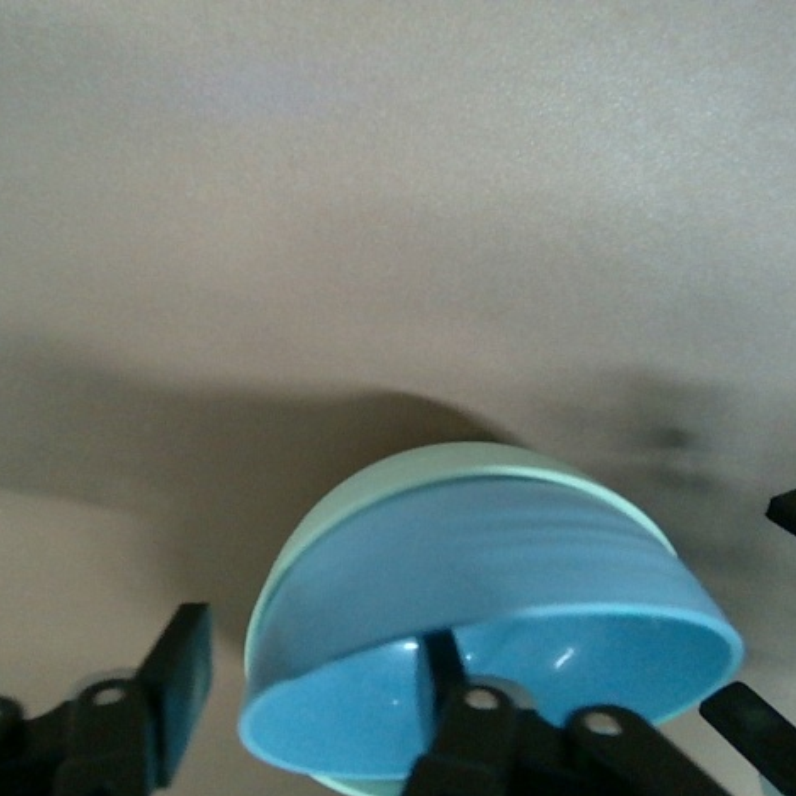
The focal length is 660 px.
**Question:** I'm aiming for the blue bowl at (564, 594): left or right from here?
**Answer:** right

